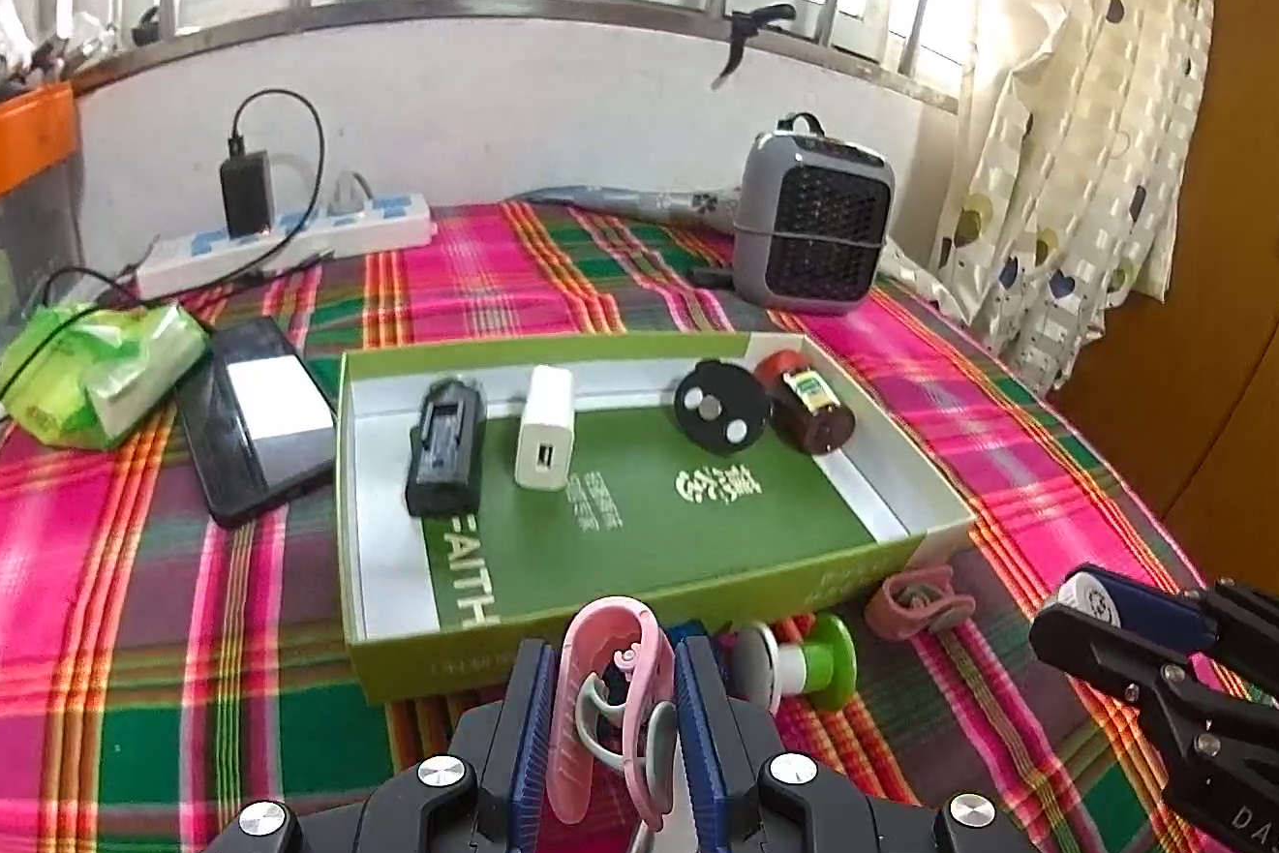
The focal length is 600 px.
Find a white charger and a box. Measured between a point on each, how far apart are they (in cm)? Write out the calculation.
White charger: pixel (542, 461), depth ≈ 23.2 cm
Box: pixel (774, 531), depth ≈ 24.6 cm
Gap in the image plane ≈ 10.0 cm
Depth gap = 24.6 − 23.2 = 1.4 cm
Total distance = √(gap in the image plane² + depth gap²) = √(10.0² + 1.4²) = 10.1 cm
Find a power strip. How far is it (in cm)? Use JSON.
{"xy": [193, 260], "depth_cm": 35.7}
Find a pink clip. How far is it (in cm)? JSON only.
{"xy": [618, 627], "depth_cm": 12.7}
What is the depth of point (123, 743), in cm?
14.2
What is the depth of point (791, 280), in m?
0.383
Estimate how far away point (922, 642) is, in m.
0.215
